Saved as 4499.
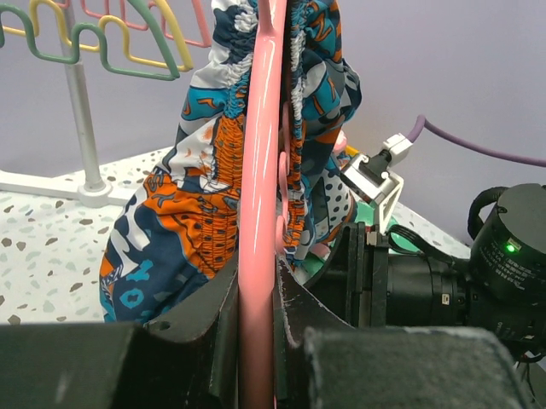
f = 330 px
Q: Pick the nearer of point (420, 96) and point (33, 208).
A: point (33, 208)
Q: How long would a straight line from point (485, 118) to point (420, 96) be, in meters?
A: 0.145m
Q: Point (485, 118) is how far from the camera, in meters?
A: 0.671m
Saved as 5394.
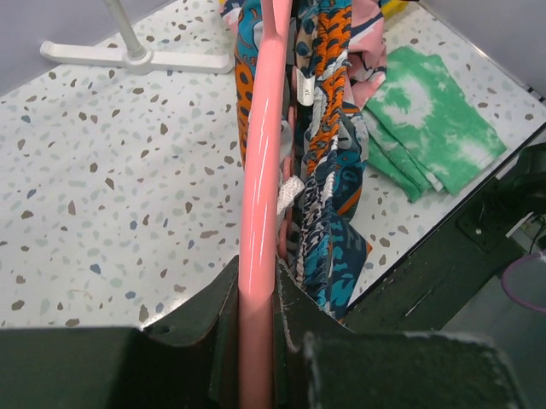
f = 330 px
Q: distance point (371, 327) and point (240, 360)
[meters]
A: 0.464m
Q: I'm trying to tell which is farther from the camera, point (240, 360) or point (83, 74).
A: point (83, 74)
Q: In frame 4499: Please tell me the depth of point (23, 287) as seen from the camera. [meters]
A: 0.466m
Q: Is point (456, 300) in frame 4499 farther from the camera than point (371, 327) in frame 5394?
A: no
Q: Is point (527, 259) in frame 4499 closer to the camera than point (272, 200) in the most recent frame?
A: no
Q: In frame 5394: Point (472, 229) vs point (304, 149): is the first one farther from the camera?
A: yes
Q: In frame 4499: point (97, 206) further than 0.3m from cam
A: yes
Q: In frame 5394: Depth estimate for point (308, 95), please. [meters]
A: 0.161m
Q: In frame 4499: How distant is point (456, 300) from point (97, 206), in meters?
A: 0.597m
